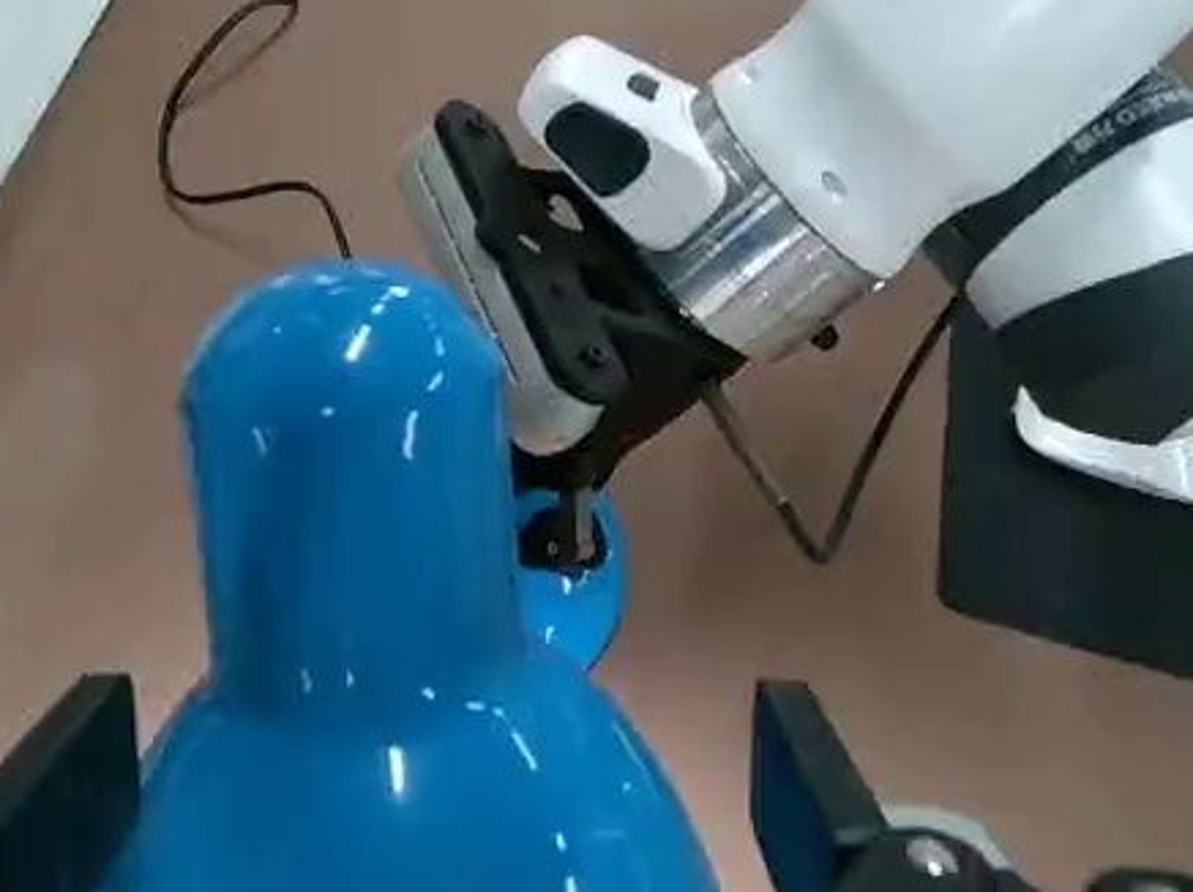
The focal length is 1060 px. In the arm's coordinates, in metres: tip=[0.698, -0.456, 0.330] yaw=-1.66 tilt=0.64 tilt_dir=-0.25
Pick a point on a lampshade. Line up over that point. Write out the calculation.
Lampshade: at (410, 778)
Spot straight below the gripper: (451, 696)
Gap right in the image ≈ -0.005 m
Gap up in the image ≈ -0.012 m
Image right, in the arm's axes = (cos(yaw), sin(yaw)) = (cos(-1.66), sin(-1.66)) = (-0.089, -0.996)
Image up, in the arm's axes = (-sin(yaw), cos(yaw)) = (0.996, -0.089)
Move = gap right * image right + gap up * image up = -0.005 * (-0.089, -0.996) + (-0.012) * (0.996, -0.089) = (-0.012, 0.006) m
Goal = tip + move = (0.698, -0.456) + (-0.012, 0.006) = (0.686, -0.450) m
Length of the move = sqrt((-0.012)^2 + 0.006^2) = 0.013 m
Lined up before the move (within 0.02 m)? 0.013 < 0.02, so yes
